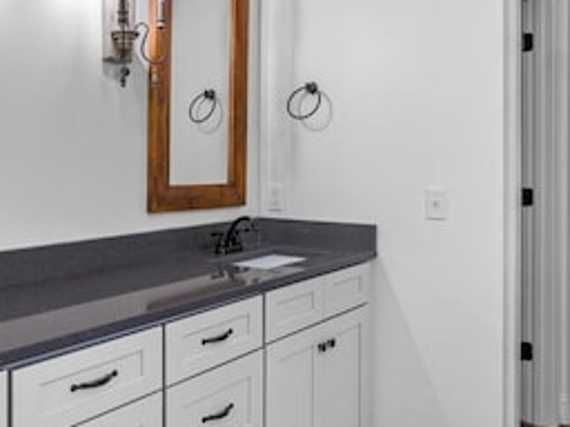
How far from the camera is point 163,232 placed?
2.80 meters

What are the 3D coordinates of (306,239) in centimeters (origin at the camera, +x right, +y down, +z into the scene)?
(9, 11, 322)

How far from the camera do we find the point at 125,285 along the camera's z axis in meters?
2.21

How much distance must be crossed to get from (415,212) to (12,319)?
171 cm

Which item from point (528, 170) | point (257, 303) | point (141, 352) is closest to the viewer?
point (141, 352)

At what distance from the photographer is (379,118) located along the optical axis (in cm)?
300

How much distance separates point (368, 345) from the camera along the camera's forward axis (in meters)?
3.06

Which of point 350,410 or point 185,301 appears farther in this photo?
point 350,410

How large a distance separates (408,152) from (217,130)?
79 cm

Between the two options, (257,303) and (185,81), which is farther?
(185,81)

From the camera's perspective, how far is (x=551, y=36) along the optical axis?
354 centimetres

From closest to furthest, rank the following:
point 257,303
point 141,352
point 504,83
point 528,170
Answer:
point 141,352 < point 257,303 < point 504,83 < point 528,170

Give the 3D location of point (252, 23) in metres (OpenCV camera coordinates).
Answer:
(-0.15, -0.87, 3.27)

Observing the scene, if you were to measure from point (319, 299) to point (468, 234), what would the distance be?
25.1 inches

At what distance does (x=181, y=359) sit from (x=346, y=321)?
1013 mm

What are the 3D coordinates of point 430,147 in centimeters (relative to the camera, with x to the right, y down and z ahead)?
(57, -26, 290)

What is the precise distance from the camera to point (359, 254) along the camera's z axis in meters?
2.97

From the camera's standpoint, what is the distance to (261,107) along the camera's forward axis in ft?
10.9

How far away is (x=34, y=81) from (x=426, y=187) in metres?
1.54

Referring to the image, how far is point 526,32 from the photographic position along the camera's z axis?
357 centimetres

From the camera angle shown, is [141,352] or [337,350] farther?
[337,350]

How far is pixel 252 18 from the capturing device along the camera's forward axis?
3.27 m

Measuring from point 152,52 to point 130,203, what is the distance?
0.56m
